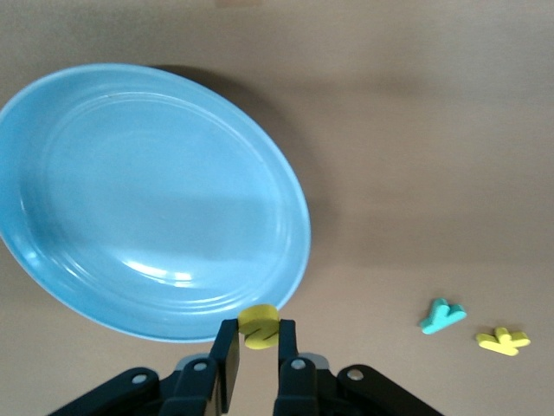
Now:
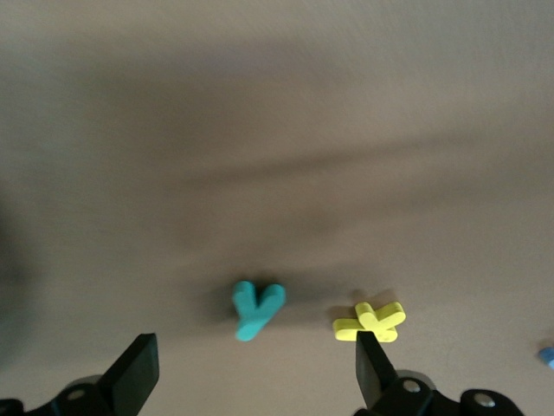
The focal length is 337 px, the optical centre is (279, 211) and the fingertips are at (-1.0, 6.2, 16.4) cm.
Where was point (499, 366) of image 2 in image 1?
out of view
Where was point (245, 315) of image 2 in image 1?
[436, 319]
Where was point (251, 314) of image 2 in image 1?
[441, 319]
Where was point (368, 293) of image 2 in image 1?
[508, 322]
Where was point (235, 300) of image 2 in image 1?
[436, 309]
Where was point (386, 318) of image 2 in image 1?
[517, 341]
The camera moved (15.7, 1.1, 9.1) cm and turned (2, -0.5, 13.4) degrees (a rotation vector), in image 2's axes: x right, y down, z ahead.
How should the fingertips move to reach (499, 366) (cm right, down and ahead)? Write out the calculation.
In image 1: out of view, so can't triangulate
Depth ~ 20.5 cm
Right of the camera ~ 13.6 cm
Down from the camera ~ 9.5 cm
From the fingertips = (right, down, depth) - fingertips = (13.6, 9.5, 20.5) - (-1.0, 6.2, 16.4) = (14.6, 3.3, 4.1) cm
Between the fingers? no
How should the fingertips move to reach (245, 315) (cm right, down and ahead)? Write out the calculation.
In image 1: (436, 319)
Lens distortion: small
With the camera's turn undone = (436, 319) rotated by (-2, 0.5, -13.4) degrees = (464, 292)
Disparity in x = 464 - 245 = 219 px
Pixels from centre = 464 - 279 = 185 px
Depth = (focal length * move right - pixels from centre * move ahead) / disparity = (337 * 15.7 - 185 * 9.1) / 219 = (5290.9 - 1683.5) / 219 = 3607.4 / 219 = 16.5 cm
Right of the camera = (x - centre x) * depth / focal length = (245 - 279) * 16.5 / 337 = -1.7 cm
Down from the camera = (y - centre y) * depth / focal length = (315 - 211) * 16.5 / 337 = 5.1 cm
From the fingertips = (right, down, depth) - fingertips = (-1.7, 5.1, 16.5) - (-1.0, 6.2, 16.4) = (-0.7, -1.1, 0.1) cm
Between the fingers? maybe
